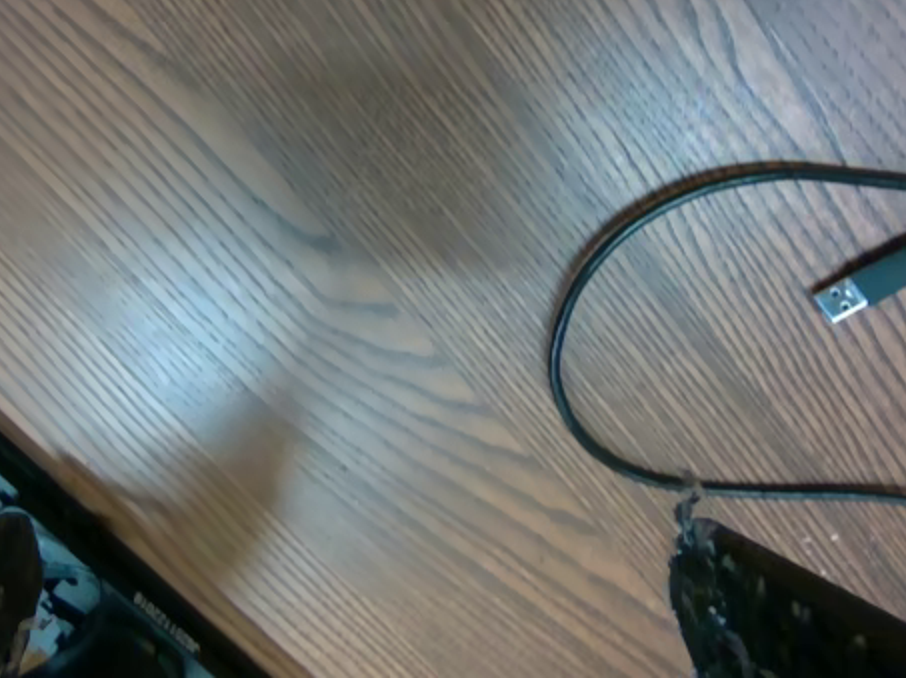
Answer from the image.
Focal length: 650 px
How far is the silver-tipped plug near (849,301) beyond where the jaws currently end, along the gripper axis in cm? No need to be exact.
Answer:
15 centimeters
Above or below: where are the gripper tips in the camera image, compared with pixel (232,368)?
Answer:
Below
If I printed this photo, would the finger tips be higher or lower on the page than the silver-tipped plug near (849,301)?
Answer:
Lower
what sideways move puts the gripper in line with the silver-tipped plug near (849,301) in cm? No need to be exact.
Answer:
Right: 18 centimeters
